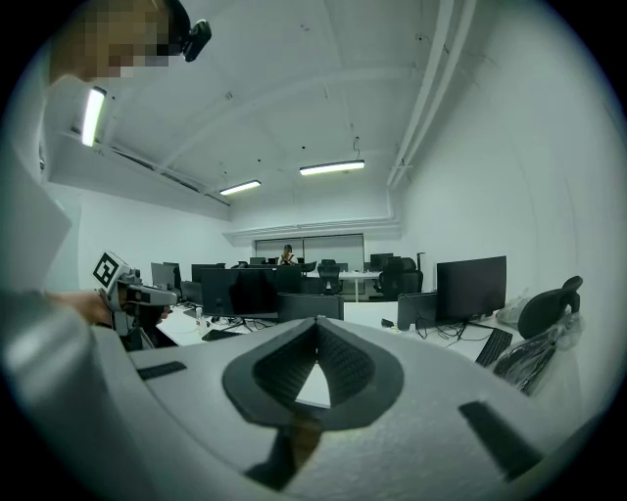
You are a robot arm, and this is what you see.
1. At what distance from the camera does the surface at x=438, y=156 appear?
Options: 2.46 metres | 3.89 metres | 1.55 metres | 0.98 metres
1.55 metres
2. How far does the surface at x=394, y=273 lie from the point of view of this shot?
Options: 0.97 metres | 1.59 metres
1.59 metres
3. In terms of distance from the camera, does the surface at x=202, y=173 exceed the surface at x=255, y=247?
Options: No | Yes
No
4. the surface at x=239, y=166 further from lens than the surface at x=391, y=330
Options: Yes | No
Yes
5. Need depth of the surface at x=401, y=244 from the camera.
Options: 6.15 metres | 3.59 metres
3.59 metres
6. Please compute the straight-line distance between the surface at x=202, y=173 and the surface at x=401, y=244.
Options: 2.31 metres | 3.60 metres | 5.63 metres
5.63 metres
